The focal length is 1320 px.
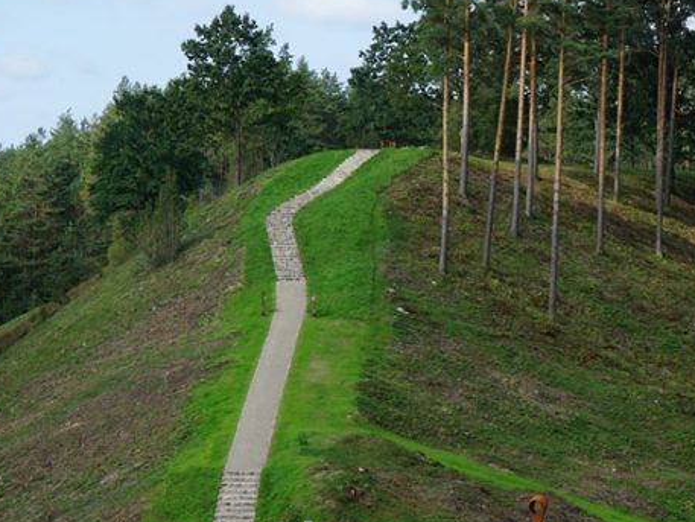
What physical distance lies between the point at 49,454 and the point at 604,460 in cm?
2398

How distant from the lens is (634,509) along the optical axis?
52391 mm

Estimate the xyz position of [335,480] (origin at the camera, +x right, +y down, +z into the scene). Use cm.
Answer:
(-42, 787, 4760)

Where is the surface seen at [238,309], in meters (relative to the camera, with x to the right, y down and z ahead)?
(-5.76, 2.58, 70.83)

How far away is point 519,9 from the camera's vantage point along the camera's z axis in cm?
7299

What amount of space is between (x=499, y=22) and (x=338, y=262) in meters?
16.5

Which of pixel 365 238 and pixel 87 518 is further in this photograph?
pixel 365 238

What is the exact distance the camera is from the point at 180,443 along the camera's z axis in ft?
176

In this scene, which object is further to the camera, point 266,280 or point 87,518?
point 266,280

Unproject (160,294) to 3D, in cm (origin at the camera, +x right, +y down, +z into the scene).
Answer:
(-1109, 200, 8015)

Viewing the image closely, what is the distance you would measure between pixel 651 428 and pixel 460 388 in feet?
31.5

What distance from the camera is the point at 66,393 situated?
218 feet

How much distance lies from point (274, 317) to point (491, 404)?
13.7 meters

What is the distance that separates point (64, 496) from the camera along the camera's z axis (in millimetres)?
52489

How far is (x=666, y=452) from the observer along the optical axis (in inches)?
2361

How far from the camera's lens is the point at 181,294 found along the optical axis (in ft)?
256

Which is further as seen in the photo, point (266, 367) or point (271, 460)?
point (266, 367)

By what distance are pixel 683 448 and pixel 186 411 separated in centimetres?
2301

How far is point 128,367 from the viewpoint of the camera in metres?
66.9

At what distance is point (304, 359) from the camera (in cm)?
6198

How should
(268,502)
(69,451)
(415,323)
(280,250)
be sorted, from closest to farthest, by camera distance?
(268,502), (69,451), (415,323), (280,250)

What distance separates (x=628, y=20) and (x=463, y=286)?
19844mm

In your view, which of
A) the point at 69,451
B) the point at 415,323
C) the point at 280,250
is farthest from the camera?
the point at 280,250
